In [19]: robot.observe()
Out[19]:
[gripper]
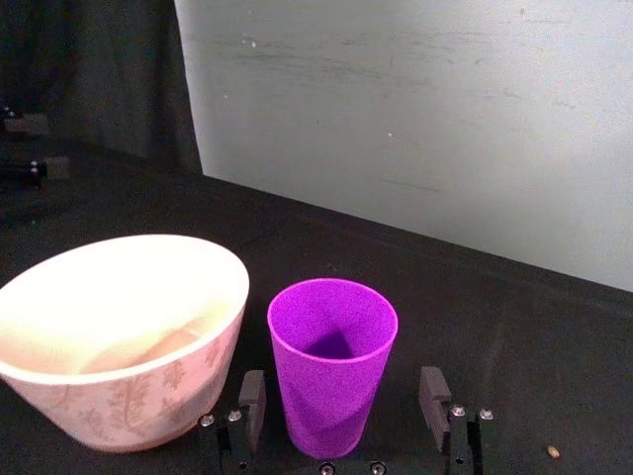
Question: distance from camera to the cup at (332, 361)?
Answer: 0.163 meters

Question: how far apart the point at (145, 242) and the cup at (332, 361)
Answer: 0.174 meters

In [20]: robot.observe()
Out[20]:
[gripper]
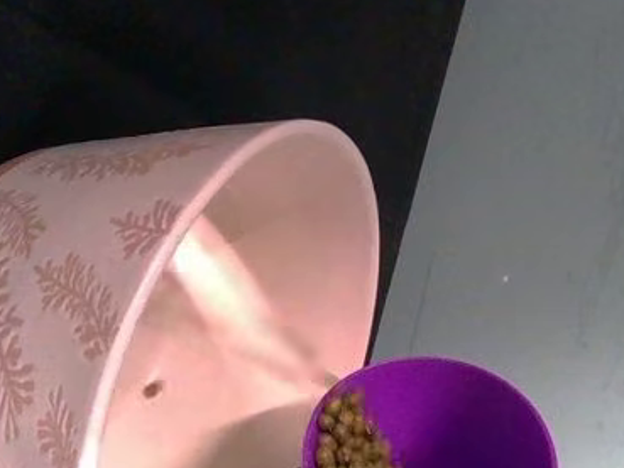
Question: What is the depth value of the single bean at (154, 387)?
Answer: 0.233 meters

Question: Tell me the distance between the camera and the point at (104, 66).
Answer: 0.206 meters

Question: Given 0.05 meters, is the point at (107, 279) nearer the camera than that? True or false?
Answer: False

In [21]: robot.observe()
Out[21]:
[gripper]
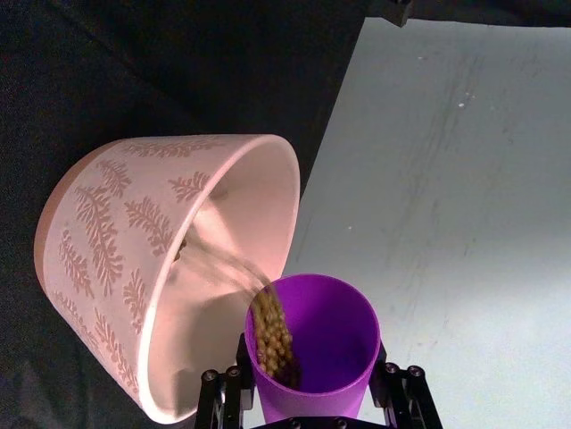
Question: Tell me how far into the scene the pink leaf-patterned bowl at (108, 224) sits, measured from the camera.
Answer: 0.126 meters

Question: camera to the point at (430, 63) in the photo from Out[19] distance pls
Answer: 0.653 meters

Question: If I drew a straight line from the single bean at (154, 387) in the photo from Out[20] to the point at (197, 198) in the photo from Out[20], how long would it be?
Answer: 0.126 meters

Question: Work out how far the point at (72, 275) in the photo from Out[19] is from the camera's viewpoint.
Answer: 0.246 meters

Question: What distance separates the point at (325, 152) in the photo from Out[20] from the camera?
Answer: 0.181 meters

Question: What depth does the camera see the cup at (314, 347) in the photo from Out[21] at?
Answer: 0.169 meters

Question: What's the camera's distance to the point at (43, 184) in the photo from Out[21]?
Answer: 0.149 meters

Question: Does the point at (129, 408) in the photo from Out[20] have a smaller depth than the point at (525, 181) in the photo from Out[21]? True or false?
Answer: True

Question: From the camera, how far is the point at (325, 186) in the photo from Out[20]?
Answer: 0.202 meters

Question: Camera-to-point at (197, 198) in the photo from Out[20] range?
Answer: 0.127 meters

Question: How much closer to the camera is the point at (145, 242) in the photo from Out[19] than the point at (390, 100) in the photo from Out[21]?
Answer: 0.509 meters

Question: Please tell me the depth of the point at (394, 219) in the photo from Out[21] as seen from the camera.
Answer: 0.745 meters

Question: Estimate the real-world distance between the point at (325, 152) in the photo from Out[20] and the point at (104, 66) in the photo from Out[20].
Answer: 0.075 meters

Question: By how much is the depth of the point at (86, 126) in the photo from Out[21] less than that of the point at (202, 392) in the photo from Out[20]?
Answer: 0.075 meters

